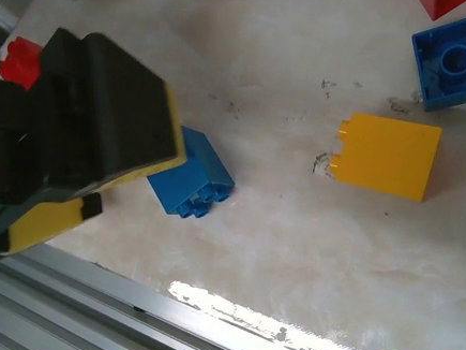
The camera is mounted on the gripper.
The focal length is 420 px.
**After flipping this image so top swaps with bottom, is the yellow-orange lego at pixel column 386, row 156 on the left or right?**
right

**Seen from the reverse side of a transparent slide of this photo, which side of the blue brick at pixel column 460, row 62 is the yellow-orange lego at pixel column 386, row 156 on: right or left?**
right

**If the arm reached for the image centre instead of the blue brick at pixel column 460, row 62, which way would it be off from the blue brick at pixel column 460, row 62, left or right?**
left

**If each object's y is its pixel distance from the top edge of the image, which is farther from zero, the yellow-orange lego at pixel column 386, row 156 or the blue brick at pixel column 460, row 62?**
the yellow-orange lego

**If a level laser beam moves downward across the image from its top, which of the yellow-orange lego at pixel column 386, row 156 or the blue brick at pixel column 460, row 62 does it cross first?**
the blue brick

